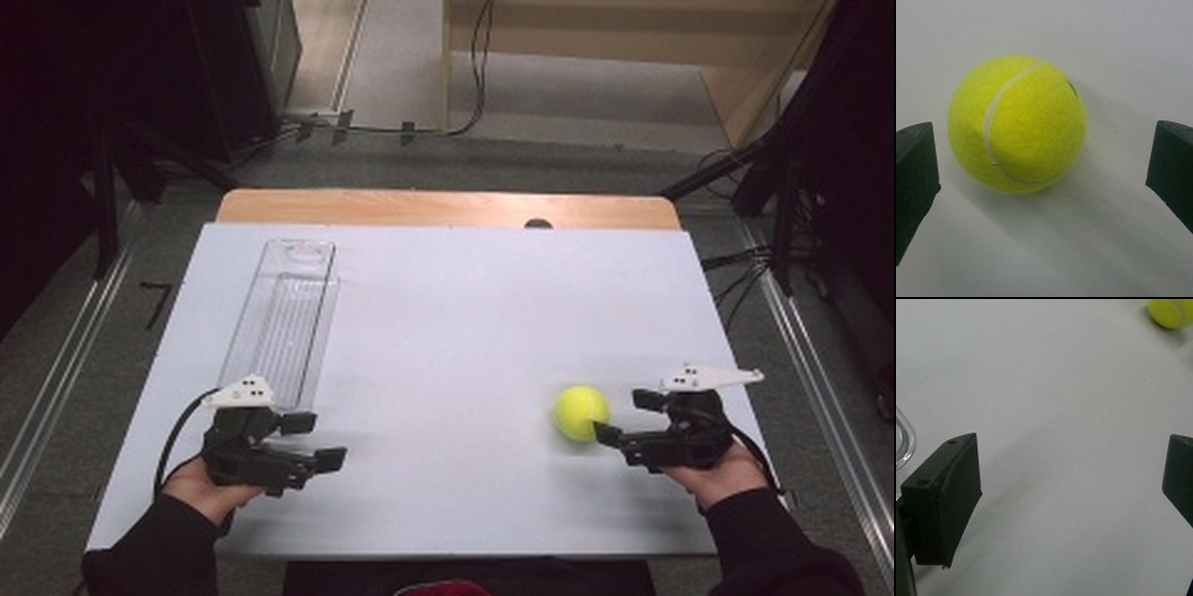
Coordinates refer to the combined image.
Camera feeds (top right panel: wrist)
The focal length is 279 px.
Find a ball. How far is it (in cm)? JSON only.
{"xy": [1018, 124], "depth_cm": 10.5}
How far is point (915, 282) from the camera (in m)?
0.142
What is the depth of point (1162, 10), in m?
0.191
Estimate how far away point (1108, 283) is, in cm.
12.4
